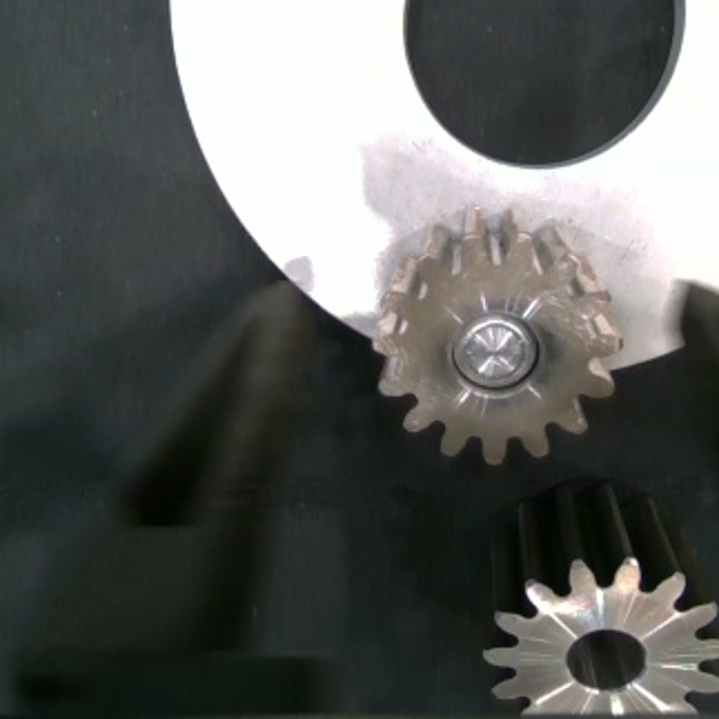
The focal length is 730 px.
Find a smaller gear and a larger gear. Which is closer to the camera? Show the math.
Smaller gear: pixel (495, 352), depth: about 11.4 cm
Larger gear: pixel (606, 653), depth: about 15.0 cm
Comparison: 11.4 < 15.0
Closer to the camera: smaller gear
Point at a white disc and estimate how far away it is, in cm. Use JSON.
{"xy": [279, 136], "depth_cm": 14.1}
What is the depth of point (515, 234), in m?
0.127
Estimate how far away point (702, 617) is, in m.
0.142
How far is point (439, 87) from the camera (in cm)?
14.0
